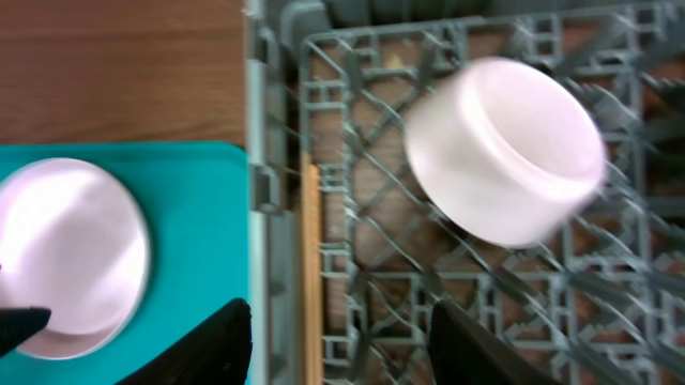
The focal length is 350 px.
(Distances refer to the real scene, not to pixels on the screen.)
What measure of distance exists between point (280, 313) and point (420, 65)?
20.0cm

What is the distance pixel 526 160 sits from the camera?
0.170 meters

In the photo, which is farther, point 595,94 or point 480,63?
point 595,94

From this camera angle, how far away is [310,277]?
0.280m

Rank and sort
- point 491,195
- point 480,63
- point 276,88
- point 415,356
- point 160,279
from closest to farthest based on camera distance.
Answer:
point 491,195 < point 480,63 < point 276,88 < point 415,356 < point 160,279

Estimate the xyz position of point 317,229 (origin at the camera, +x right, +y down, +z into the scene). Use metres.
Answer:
(-0.018, 0.032, 0.288)

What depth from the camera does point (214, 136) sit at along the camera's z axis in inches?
13.02

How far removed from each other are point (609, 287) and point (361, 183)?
184 mm

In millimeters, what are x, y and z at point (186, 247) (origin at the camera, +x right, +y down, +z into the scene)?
(-143, 53, 325)

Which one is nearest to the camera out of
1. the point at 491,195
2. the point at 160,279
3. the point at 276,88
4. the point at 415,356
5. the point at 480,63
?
the point at 491,195

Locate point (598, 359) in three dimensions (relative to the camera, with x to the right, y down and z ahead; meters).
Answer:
(0.184, 0.120, 0.244)

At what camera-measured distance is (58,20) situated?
369 millimetres

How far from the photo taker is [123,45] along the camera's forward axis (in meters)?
0.354

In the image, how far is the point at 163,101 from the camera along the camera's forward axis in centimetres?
34.2

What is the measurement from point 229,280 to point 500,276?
0.228m

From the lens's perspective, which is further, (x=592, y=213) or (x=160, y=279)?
(x=160, y=279)

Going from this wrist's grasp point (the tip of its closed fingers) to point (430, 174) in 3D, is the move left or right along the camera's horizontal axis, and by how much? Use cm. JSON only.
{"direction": "right", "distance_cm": 5.2}

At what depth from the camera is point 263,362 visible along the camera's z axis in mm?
210

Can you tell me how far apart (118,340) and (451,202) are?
335 millimetres

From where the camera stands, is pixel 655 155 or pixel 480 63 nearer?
pixel 480 63

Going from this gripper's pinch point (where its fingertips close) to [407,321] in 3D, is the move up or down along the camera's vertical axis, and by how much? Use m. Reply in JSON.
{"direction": "down", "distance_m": 0.071}

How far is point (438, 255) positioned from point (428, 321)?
0.053 m

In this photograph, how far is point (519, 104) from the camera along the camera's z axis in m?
0.191

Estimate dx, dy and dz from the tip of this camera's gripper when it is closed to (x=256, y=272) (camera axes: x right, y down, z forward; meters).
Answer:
(-0.051, 0.015, 0.118)

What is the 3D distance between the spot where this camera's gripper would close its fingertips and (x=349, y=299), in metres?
0.201

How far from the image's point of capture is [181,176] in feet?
1.084

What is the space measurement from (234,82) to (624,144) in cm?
33.0
